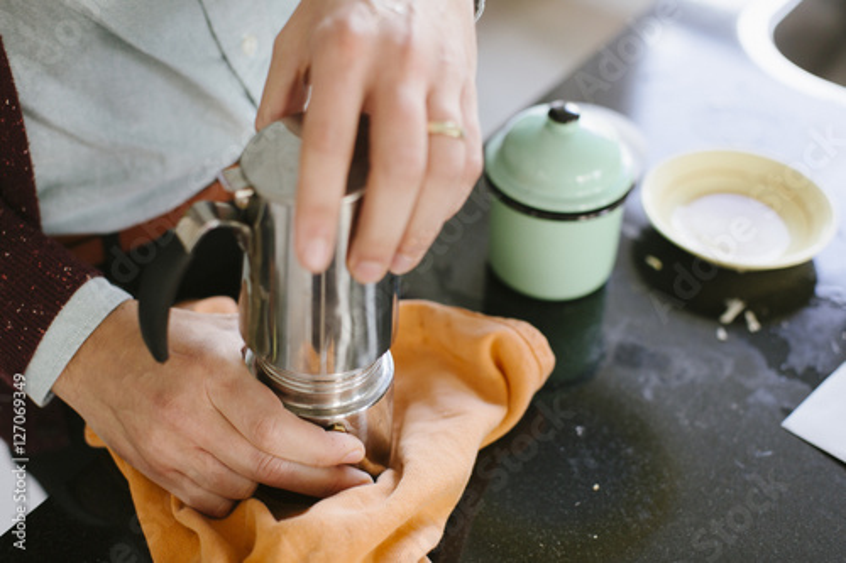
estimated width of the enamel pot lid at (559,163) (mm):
105
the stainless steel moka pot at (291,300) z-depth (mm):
722
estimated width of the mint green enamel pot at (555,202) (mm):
89
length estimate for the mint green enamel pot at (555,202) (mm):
139
